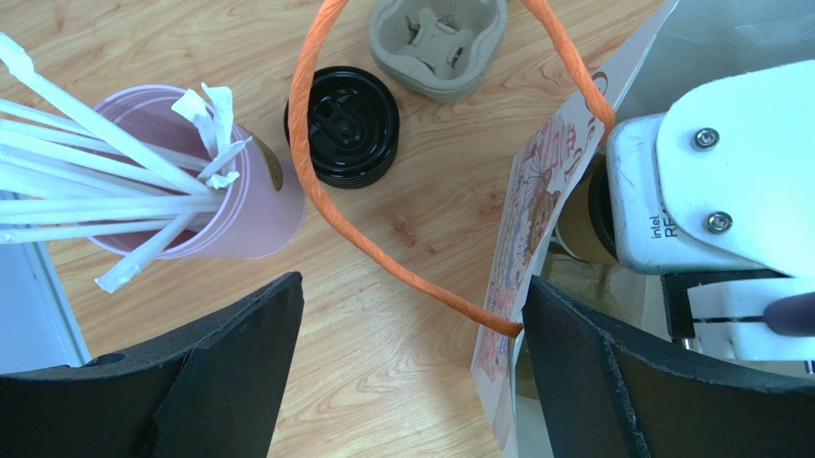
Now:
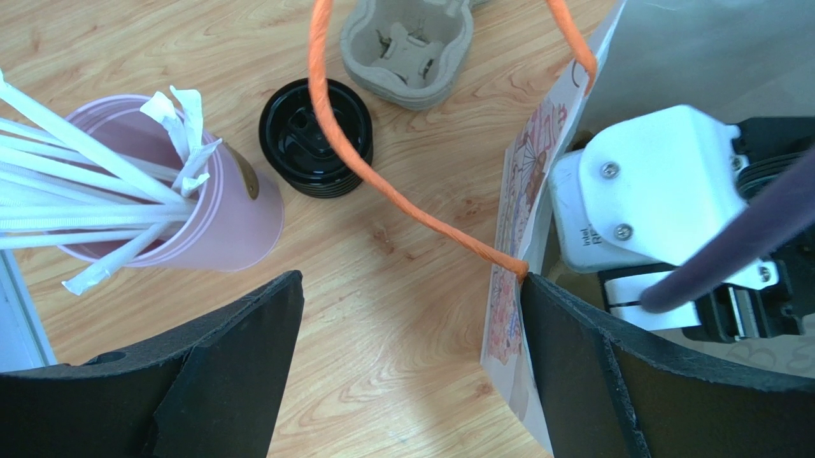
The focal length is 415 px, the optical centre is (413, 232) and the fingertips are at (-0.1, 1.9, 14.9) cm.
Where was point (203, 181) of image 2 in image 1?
[233, 180]
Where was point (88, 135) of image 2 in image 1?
[116, 125]
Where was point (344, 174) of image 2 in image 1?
[367, 168]
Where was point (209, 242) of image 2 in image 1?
[233, 235]
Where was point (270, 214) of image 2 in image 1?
[293, 203]
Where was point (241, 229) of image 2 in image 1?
[265, 220]
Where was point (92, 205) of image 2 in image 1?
[121, 196]
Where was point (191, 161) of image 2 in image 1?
[220, 157]
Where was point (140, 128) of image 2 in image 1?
[166, 117]
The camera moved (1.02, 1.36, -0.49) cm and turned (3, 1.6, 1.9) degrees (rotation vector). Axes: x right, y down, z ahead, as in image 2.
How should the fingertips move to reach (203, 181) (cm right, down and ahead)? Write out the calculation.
In image 1: (233, 180)
Lens distortion: small
Without the rotation = (233, 180) rotated by (-3, -1.6, -1.9) degrees = (219, 208)
Shift in y = 208 - 181 = 27 px
Pixels from centre = 208 - 232 = -24 px
Depth = (focal length * move down - pixels from centre * move ahead) / shift = (415 * 1.36 - (-24) * (-0.49)) / 27 = (564.4 - 11.76) / 27 = 552.64 / 27 = 20.5 cm
Right of the camera = (x - centre x) * depth / focal length = (203 - 413) * 20.5 / 415 = -10.4 cm
Down from the camera = (y - centre y) * depth / focal length = (181 - 232) * 20.5 / 415 = -2.5 cm
From the fingertips = (right, down, depth) - fingertips = (-10.4, -2.5, 20.5) - (-0.1, 1.9, 14.9) = (-10.3, -4.4, 5.6) cm
Would the fingertips close on that exact spot? no
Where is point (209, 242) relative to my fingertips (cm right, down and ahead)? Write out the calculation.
In image 1: (233, 235)
Lens distortion: small
Without the rotation = (233, 235) rotated by (-3, -1.6, -1.9) degrees = (219, 263)
Shift in y = 263 - 242 = 21 px
Pixels from centre = 263 - 232 = 31 px
Depth = (focal length * move down - pixels from centre * move ahead) / shift = (415 * 1.36 - 31 * (-0.49)) / 21 = (564.4 - (-15.19)) / 21 = 579.59 / 21 = 27.6 cm
Right of the camera = (x - centre x) * depth / focal length = (209 - 413) * 27.6 / 415 = -13.6 cm
Down from the camera = (y - centre y) * depth / focal length = (242 - 232) * 27.6 / 415 = 0.7 cm
From the fingertips = (right, down, depth) - fingertips = (-13.6, 0.7, 27.6) - (-0.1, 1.9, 14.9) = (-13.5, -1.2, 12.7) cm
Would the fingertips close on that exact spot? no
